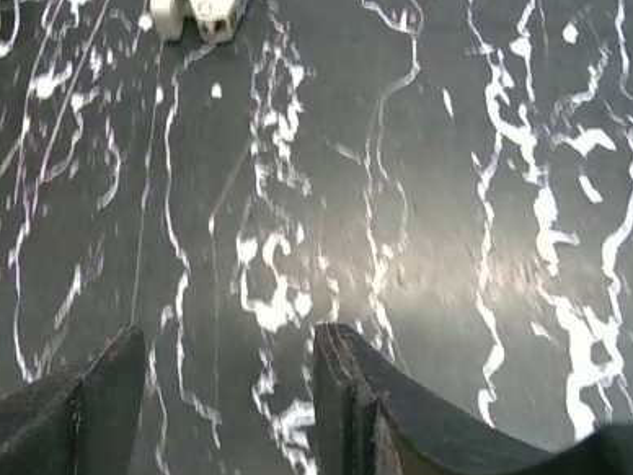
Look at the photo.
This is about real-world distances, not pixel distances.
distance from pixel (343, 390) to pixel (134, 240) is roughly 20 cm
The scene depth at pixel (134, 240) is 28 cm.
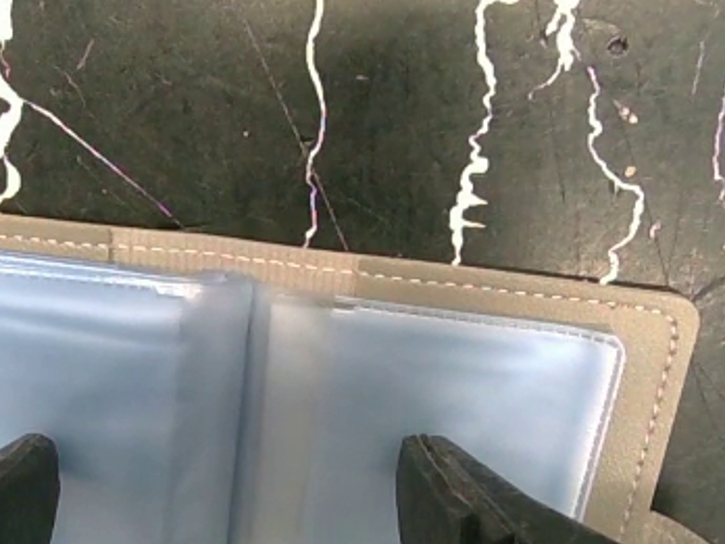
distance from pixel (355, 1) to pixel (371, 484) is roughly 9 cm
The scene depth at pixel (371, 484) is 16 cm.
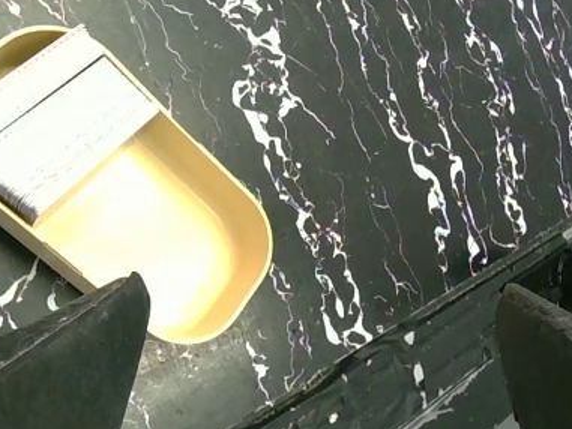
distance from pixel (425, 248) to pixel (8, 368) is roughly 44 cm
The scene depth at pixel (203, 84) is 40 cm.
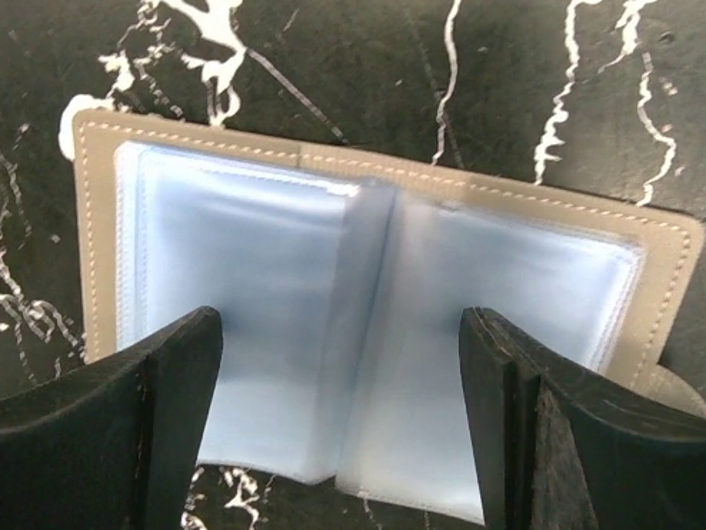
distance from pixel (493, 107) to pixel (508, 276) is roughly 4 cm
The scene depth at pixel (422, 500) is 17 cm.
